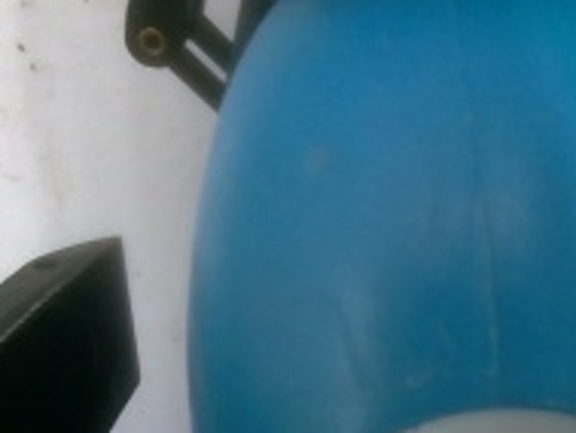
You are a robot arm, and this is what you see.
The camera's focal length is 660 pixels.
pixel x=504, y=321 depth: 0.061m
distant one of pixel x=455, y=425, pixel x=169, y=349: Pixel x=169, y=349
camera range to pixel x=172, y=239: 0.273m
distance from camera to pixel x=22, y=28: 0.261m
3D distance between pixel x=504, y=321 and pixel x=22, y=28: 0.246m
